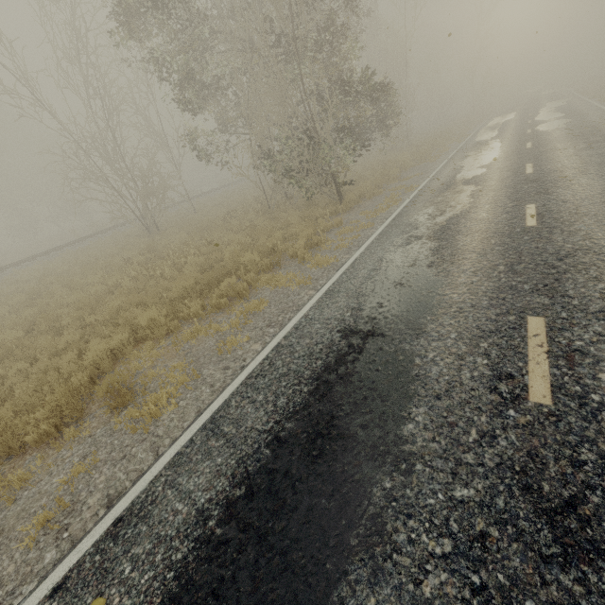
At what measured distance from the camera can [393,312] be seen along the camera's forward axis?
4.93 metres

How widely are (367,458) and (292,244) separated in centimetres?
801

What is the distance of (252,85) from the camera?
11625mm

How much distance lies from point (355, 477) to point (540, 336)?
2.79 m

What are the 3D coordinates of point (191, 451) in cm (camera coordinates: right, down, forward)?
(-133, 179, 363)

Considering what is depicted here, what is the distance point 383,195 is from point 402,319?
423 inches

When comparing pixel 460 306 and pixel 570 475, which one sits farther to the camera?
pixel 460 306

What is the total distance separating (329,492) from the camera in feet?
8.89

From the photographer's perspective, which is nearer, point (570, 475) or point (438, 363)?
point (570, 475)

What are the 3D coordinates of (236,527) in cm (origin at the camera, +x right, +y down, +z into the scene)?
(-58, 199, 267)

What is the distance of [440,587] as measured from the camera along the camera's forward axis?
1.98 m

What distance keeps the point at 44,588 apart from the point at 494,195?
11.4m

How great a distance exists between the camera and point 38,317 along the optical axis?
9766mm

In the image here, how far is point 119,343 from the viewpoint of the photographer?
263 inches

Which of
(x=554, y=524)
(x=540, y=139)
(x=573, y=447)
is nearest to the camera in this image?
(x=554, y=524)

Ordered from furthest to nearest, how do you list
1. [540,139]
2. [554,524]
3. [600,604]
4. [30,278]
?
[30,278] > [540,139] > [554,524] > [600,604]

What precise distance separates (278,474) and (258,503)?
0.31m

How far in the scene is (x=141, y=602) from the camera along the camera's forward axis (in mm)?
2389

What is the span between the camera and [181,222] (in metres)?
21.3

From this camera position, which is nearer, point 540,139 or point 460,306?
point 460,306

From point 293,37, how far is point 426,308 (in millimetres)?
11086

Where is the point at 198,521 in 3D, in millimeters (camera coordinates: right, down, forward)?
(-968, 2046, 2828)

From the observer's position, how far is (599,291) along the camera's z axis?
4051 millimetres
